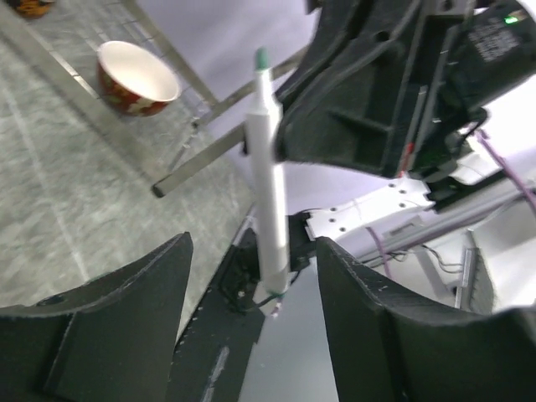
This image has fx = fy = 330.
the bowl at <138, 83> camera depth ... 48cm
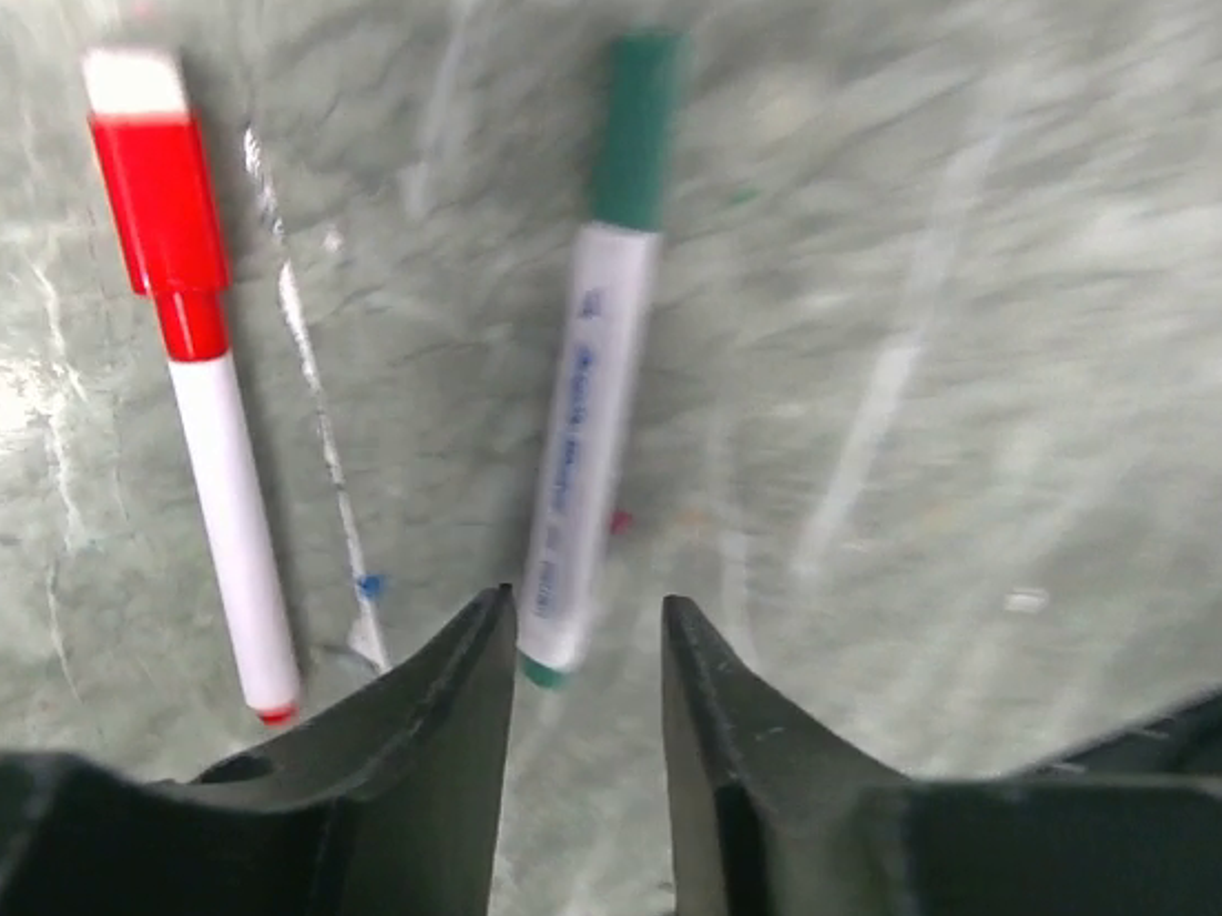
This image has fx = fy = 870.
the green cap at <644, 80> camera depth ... 14cm
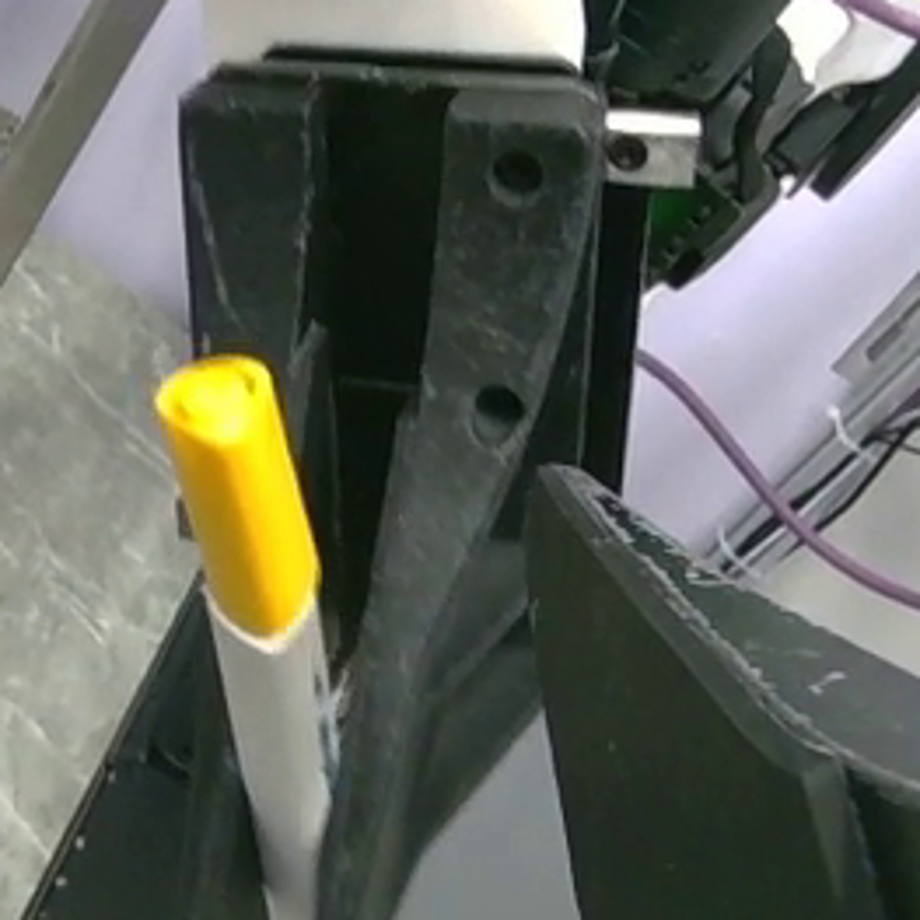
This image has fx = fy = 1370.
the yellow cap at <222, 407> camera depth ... 14cm
